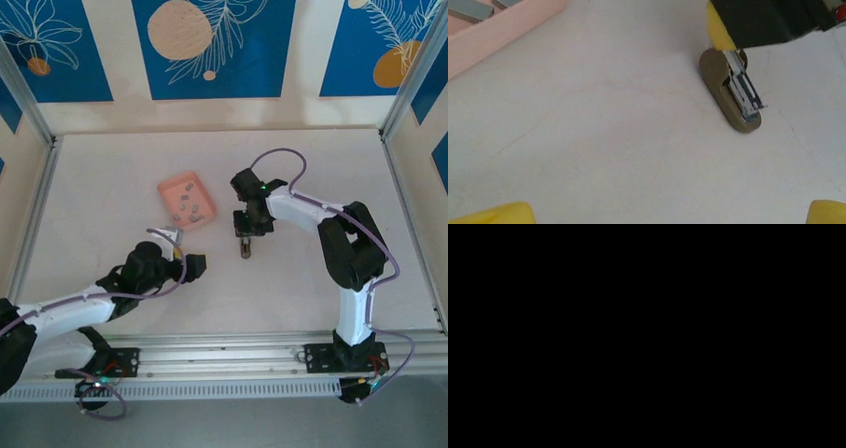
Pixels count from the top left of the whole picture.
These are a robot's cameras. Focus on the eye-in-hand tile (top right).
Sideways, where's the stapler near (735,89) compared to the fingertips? 1.8 inches to the right
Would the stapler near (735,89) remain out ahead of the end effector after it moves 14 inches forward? no
